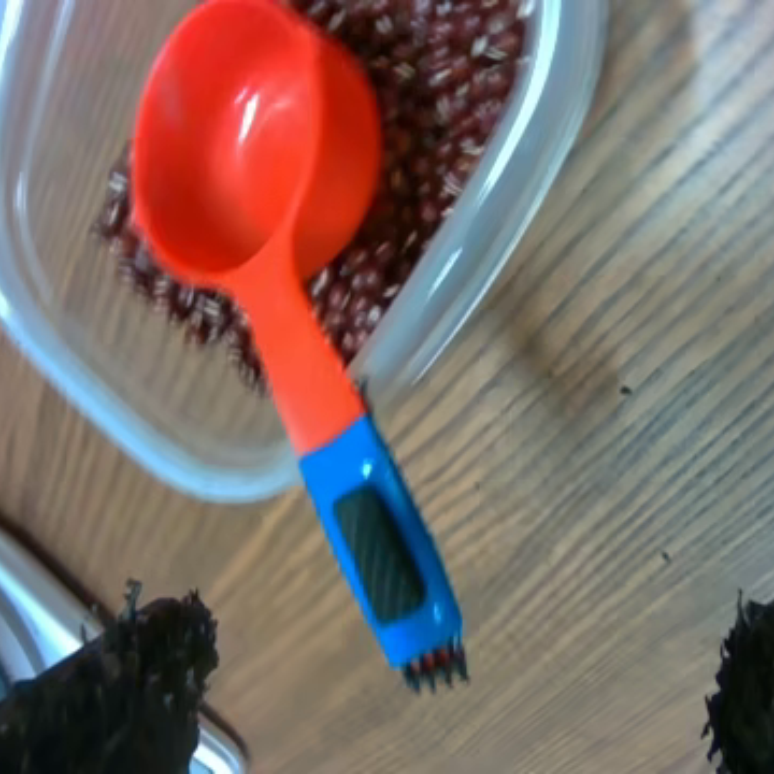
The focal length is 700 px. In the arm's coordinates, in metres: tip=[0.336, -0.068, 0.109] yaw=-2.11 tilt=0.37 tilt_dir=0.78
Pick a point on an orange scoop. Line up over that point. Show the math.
Orange scoop: at (256, 140)
Going straight down, the gripper lands at: (623, 376)
Offset right in the picture: about -0.088 m
Offset up in the picture: about 0.064 m
Picture right, in the arm's axes = (cos(yaw), sin(yaw)) = (cos(-2.11), sin(-2.11)) = (-0.513, -0.858)
Picture up, in the arm's axes = (-sin(yaw), cos(yaw)) = (0.858, -0.513)
Move = offset right * picture right + offset up * picture up = -0.088 * (-0.513, -0.858) + 0.064 * (0.858, -0.513) = (0.100, 0.043) m
Goal = tip + move = (0.336, -0.068) + (0.100, 0.043) = (0.436, -0.025) m
Length of the move = sqrt(0.100^2 + 0.043^2) = 0.109 m
Lined up before moving (within 0.02 m)? 0.109 >= 0.02, so no
